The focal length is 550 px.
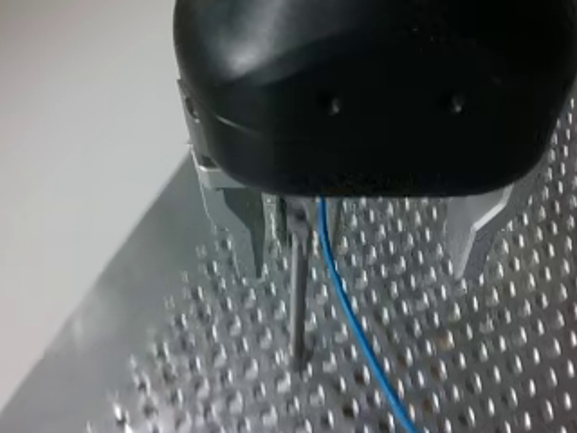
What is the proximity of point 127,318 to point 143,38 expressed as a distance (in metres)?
0.287

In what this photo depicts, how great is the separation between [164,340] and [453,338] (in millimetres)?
170

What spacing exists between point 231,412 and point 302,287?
8.6 cm

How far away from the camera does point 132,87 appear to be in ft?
1.530

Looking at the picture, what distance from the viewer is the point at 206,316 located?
0.329 metres

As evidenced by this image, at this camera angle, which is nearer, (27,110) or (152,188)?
(152,188)

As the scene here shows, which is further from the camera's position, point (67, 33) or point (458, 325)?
point (67, 33)

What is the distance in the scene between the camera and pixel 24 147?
42.0 cm

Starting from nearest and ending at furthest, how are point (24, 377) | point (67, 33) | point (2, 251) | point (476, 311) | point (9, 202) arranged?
point (24, 377) → point (476, 311) → point (2, 251) → point (9, 202) → point (67, 33)

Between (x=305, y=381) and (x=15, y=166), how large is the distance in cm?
26.3

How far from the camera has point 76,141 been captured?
42.5cm

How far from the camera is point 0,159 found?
41.2cm

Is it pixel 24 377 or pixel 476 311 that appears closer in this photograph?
pixel 24 377

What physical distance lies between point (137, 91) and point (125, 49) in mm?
59

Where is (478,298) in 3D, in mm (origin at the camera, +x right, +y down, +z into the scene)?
(119, 51, 337)

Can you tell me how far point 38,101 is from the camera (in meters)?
0.452

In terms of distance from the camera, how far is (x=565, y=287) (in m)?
0.343

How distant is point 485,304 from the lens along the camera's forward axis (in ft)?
1.099

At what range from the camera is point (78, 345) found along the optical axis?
318 millimetres

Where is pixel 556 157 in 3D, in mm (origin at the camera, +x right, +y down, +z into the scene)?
(205, -45, 413)

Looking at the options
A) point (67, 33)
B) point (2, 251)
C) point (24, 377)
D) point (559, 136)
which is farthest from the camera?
point (67, 33)

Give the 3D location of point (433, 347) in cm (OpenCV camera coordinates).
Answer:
(8.5, 7.7, 31.7)

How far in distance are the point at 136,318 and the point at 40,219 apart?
10.7 cm
